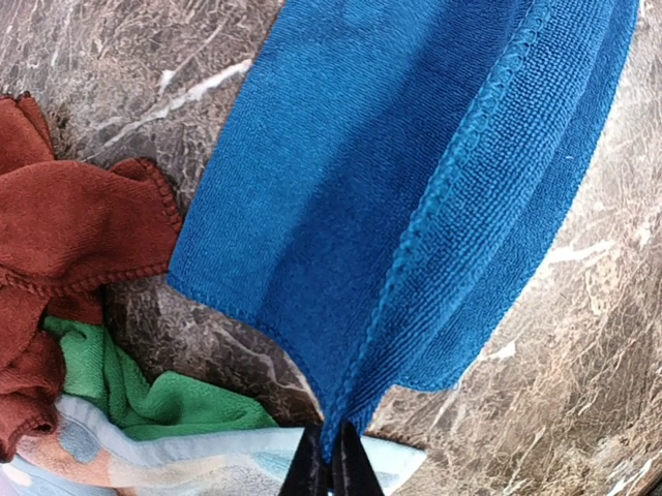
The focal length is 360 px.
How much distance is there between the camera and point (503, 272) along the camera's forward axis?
11.3cm

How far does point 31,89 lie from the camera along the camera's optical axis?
0.494ft

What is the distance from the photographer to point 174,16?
12.8 centimetres

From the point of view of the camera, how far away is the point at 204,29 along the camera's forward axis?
0.127 meters

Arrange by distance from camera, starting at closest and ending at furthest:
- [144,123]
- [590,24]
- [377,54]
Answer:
[590,24] → [377,54] → [144,123]

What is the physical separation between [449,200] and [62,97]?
200 millimetres

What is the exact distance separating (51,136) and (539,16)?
0.228 m

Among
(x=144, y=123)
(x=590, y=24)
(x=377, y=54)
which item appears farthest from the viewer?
(x=144, y=123)

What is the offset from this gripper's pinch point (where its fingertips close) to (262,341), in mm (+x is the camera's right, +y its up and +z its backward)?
(-28, 14, -57)

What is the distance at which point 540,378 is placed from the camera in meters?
0.129

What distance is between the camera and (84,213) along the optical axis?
0.137 metres

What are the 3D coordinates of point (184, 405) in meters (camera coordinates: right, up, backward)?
(-0.067, -0.076, -0.152)

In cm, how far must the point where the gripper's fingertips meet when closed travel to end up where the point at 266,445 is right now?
6.4

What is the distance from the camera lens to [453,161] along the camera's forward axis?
3.07 inches

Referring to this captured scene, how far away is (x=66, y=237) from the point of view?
133mm

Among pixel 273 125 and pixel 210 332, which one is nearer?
pixel 273 125

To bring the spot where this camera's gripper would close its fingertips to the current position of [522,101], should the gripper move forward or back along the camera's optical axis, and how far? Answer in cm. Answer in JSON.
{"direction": "back", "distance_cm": 1.8}

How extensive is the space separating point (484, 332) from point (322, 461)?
0.077m

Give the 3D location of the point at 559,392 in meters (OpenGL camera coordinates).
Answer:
(0.108, -0.065, -0.128)

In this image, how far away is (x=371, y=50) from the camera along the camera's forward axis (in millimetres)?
113

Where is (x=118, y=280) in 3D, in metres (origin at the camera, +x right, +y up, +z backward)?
(-0.093, -0.014, -0.144)

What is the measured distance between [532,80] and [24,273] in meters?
0.203

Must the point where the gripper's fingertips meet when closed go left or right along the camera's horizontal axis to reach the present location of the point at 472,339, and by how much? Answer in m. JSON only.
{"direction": "right", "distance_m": 0.053}

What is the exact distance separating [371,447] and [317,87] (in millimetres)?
152

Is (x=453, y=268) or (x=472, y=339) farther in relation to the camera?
(x=472, y=339)

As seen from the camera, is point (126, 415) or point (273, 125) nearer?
point (273, 125)

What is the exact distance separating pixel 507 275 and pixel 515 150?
0.053 metres
